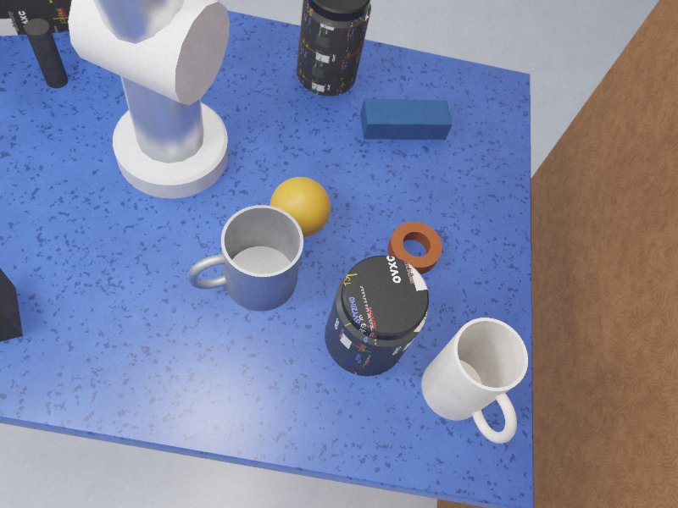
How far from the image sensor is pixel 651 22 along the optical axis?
2.497 ft

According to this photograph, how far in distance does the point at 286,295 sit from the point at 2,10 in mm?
497

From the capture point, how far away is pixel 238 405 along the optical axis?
600mm

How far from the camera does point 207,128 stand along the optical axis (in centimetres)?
70.5

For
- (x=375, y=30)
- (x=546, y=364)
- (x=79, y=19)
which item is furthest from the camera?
(x=375, y=30)

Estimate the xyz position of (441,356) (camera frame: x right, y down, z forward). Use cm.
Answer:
(9.6, 9.6, 57.4)

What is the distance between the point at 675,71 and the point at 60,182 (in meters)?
0.70

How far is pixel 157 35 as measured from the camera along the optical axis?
51.1cm

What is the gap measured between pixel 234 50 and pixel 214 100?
9.0 cm

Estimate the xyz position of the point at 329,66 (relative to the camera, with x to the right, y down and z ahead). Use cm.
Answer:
(-1.2, -22.8, 74.4)

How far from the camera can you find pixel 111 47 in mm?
528

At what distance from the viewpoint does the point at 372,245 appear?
2.306ft

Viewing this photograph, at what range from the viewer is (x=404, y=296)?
21.53 inches

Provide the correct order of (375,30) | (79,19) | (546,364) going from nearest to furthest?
(79,19)
(546,364)
(375,30)

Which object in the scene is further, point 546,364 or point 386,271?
point 546,364

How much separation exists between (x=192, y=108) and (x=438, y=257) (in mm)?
308

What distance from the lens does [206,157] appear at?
687 millimetres

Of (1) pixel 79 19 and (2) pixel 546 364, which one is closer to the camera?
(1) pixel 79 19

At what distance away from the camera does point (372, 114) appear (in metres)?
0.75

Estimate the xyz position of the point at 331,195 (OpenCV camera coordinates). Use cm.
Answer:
(-0.9, -7.0, 72.8)

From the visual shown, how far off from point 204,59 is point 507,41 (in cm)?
163.0

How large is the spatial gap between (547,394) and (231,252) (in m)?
0.49

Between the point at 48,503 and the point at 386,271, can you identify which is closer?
the point at 386,271
